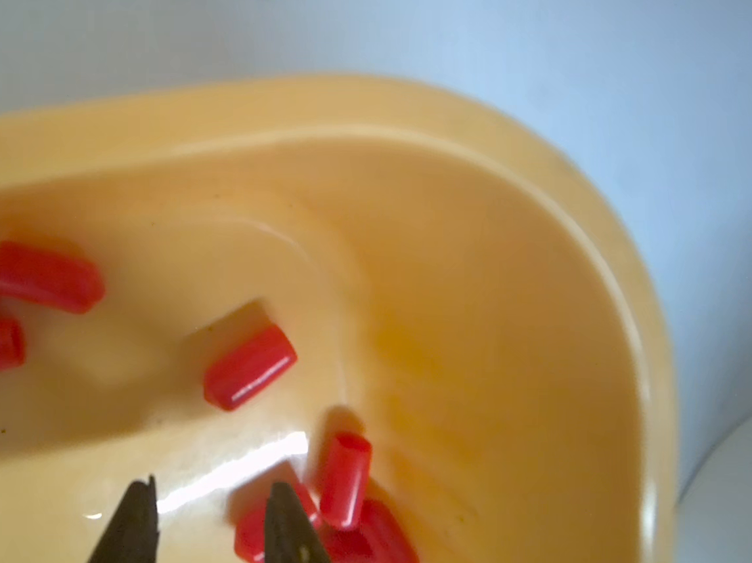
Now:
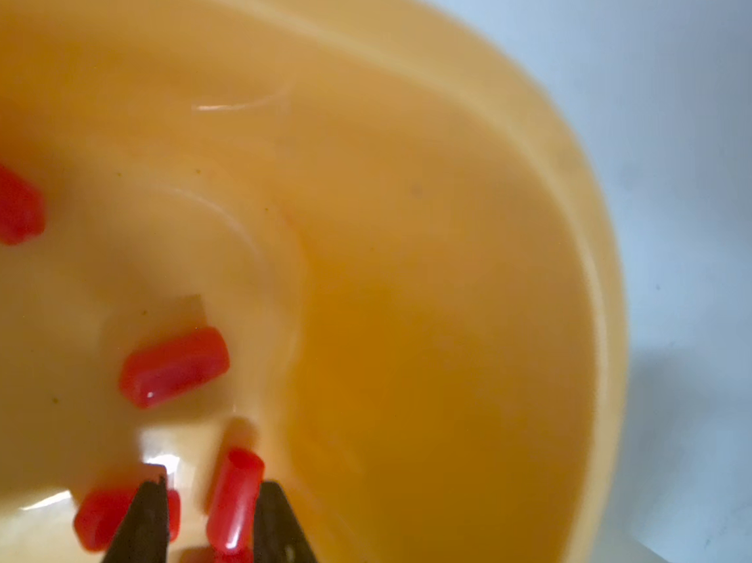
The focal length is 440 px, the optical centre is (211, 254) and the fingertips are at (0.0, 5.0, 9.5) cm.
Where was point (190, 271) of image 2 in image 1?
[242, 282]
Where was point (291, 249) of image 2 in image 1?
[324, 230]
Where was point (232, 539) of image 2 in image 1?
[347, 516]
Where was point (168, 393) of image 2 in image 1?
[249, 393]
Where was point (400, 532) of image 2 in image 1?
[497, 478]
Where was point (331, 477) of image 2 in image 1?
[429, 435]
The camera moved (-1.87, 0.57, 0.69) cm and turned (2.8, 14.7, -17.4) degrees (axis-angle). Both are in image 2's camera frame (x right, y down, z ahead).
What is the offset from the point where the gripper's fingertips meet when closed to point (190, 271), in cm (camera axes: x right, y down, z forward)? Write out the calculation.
Match in image 1: (242, 282)
Lens distortion: small
With the camera's turn undone = (242, 282) rotated by (-2.8, -14.7, 17.4) degrees = (116, 295)
Parallax in x = 116 - 190 = -74 px
Pixels from centre = 116 - 211 = -95 px
Depth = (focal length * move right - pixels from centre * move ahead) / parallax = (440 * (-1.87) - (-95) * 0.69) / (-74) = (-822.8 - (-65.55)) / (-74) = -757.25 / (-74) = 10.2 cm
Right of the camera = (x - centre x) * depth / focal length = (190 - 211) * 10.2 / 440 = -0.5 cm
Down from the camera = (y - centre y) * depth / focal length = (271 - 254) * 10.2 / 440 = 0.4 cm
From the fingertips = (right, down, depth) - fingertips = (-0.5, 0.4, 10.2) - (0.0, 5.0, 9.5) = (-0.5, -4.6, 0.7) cm
Between the fingers? no
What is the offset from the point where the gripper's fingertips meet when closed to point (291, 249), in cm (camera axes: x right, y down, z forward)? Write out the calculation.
Match in image 1: (324, 230)
Lens distortion: small
With the camera's turn undone = (324, 230) rotated by (-2.8, -14.7, 17.4) degrees = (209, 269)
Parallax in x = 209 - 291 = -82 px
Pixels from centre = 209 - 211 = -2 px
Depth = (focal length * move right - pixels from centre * move ahead) / parallax = (440 * (-1.87) - (-2) * 0.69) / (-82) = (-822.8 - (-1.38)) / (-82) = -821.42 / (-82) = 10.0 cm
Right of the camera = (x - centre x) * depth / focal length = (291 - 211) * 10.0 / 440 = 1.8 cm
Down from the camera = (y - centre y) * depth / focal length = (249 - 254) * 10.0 / 440 = -0.1 cm
From the fingertips = (right, down, depth) - fingertips = (1.8, -0.1, 10.0) - (0.0, 5.0, 9.5) = (1.8, -5.1, 0.5) cm
Between the fingers? no
